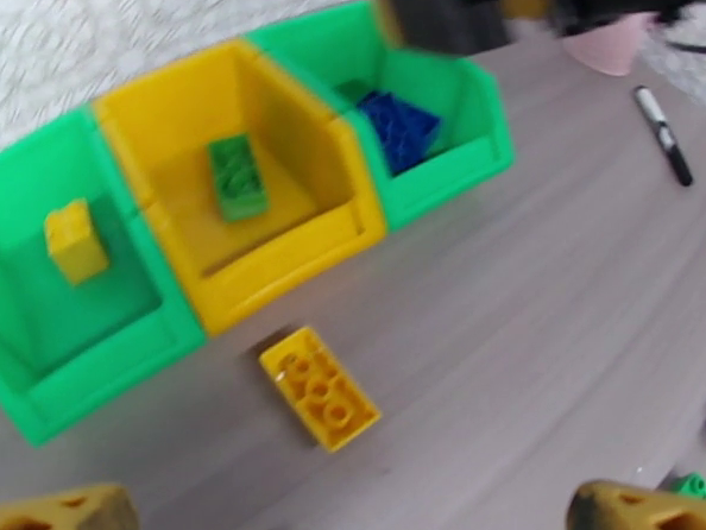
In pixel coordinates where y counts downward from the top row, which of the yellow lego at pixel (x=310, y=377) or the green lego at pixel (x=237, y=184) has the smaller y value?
The green lego.
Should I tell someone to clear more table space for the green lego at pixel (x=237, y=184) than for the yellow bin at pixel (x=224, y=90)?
No.
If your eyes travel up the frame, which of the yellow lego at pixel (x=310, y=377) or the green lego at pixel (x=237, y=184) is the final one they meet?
The green lego.
